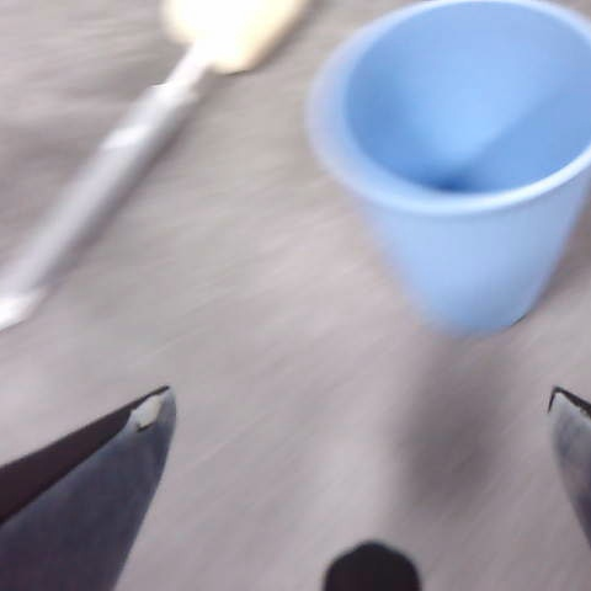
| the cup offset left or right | right by 3.5 cm |
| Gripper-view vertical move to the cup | up |
